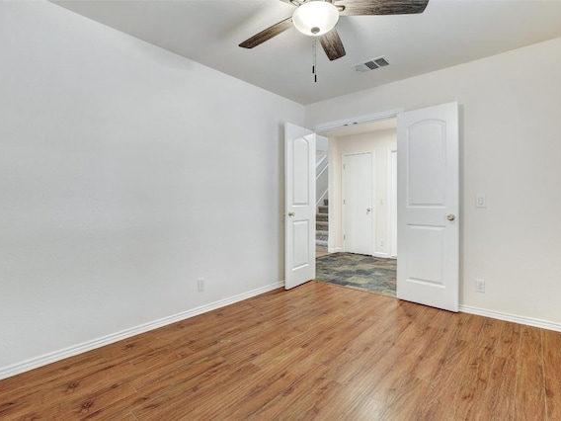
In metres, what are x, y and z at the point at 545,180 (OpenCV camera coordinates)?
(2.35, -0.27, 2.54)

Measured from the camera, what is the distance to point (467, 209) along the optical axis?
9.60 feet

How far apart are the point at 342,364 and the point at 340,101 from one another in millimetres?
3151

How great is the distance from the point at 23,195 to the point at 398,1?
2.64 metres

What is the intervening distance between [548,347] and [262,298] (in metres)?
2.55

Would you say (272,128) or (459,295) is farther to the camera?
(272,128)

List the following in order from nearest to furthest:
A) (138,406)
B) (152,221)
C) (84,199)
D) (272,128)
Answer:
(138,406)
(84,199)
(152,221)
(272,128)

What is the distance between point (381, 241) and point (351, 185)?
135 centimetres

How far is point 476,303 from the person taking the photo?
9.48 feet

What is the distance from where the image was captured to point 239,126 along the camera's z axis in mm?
3299

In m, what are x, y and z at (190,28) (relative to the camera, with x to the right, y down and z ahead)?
(-0.73, -1.47, 2.31)

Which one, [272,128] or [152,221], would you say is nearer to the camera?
[152,221]

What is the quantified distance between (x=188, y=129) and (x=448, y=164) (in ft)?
8.69

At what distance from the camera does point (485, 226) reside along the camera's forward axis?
2.84m

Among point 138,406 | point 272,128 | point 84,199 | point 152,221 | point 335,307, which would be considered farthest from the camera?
point 272,128

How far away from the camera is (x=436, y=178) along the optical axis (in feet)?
9.90

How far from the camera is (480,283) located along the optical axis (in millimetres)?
2866

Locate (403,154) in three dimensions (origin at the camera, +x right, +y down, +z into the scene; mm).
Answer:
(1398, -634, 3257)

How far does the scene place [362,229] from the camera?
608 centimetres

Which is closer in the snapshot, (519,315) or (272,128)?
(519,315)

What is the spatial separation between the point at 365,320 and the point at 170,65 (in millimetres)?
3035

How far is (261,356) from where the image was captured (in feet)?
6.93

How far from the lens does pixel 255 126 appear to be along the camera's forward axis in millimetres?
3483
